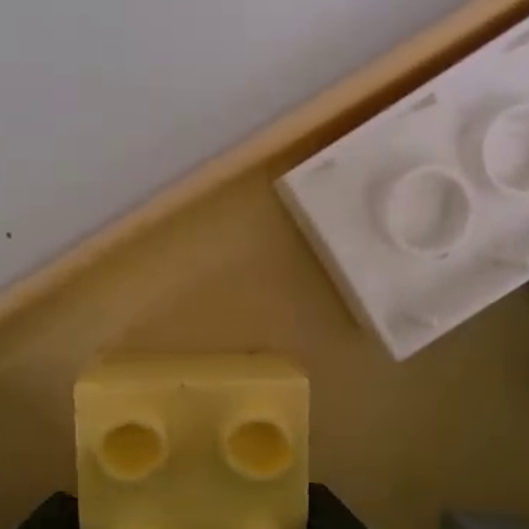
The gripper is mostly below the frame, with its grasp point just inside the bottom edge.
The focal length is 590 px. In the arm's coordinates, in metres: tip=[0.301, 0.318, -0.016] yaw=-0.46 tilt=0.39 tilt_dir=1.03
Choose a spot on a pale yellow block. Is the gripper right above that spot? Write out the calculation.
Pale yellow block: at (192, 441)
Going straight down, the gripper lands at: (189, 520)
Error right in the picture ≈ 0.001 m
Error up in the picture ≈ 0.017 m
Picture right, in the arm's axes = (cos(yaw), sin(yaw)) = (cos(-0.46), sin(-0.46)) = (0.896, -0.444)
Picture up, in the arm's axes = (-sin(yaw), cos(yaw)) = (0.444, 0.896)
Move = error right × picture right + error up × picture up = 0.001 × (0.896, -0.444) + 0.017 × (0.444, 0.896) = (0.008, 0.015) m
New position = tip + move = (0.301, 0.318) + (0.008, 0.015) = (0.309, 0.333) m
Length of the move = √(0.008² + 0.015²) = 0.017 m
Lined up (within 0.02 m)? 0.017 < 0.02, so yes
